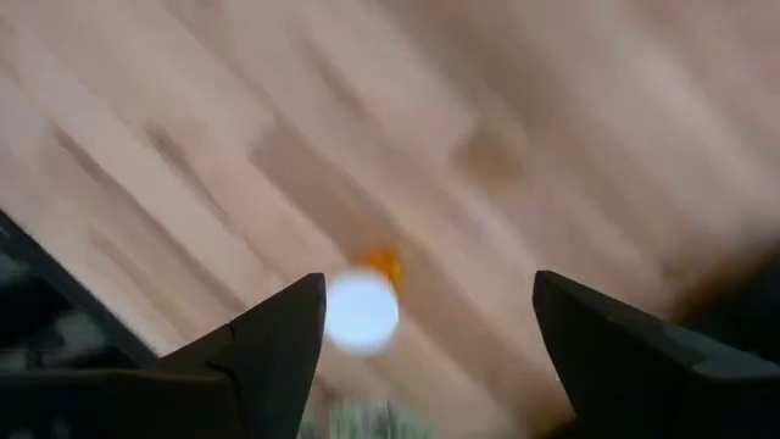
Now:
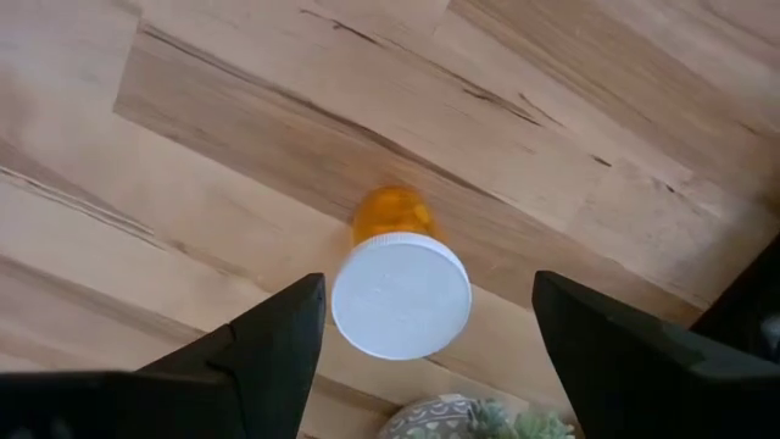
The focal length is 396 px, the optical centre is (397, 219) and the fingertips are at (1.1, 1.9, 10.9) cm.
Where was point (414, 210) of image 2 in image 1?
[392, 265]
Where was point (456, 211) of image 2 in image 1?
[417, 276]
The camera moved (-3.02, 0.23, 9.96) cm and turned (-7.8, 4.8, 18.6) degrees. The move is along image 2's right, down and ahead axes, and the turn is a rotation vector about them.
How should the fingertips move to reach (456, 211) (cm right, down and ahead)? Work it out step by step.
Same point in image 1: (417, 276)
Lens distortion: small
Corrected for the turn = (417, 276) rotated by (7.8, -4.8, -18.6) degrees = (393, 219)
Parallax in x = 393 − 456 = -63 px
Pixels from centre = 393 − 397 = -4 px
Depth = (focal length × move right − pixels from centre × move ahead) / parallax = (396 × (-3.02) − (-4) × 9.96) / (-63) = (-1195.92 − (-39.84)) / (-63) = -1156.08 / (-63) = 18.4 cm
Right of the camera = (x − centre x) × depth / focal length = (456 − 397) × 18.4 / 396 = 2.7 cm
Down from the camera = (y − centre y) × depth / focal length = (211 − 219) × 18.4 / 396 = -0.4 cm
Offset = (right, down, depth) − fingertips = (2.7, -0.4, 18.4) − (1.1, 1.9, 10.9) = (1.6, -2.3, 7.5) cm
Would the fingertips close on that exact spot? no
